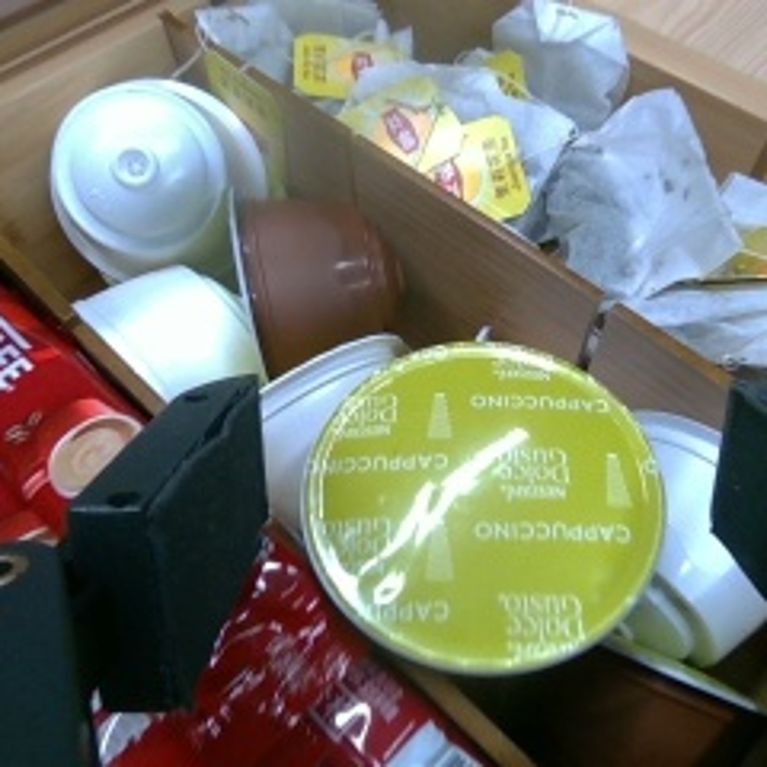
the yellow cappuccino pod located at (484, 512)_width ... 5.1 cm
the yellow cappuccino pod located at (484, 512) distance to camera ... 9.7 cm
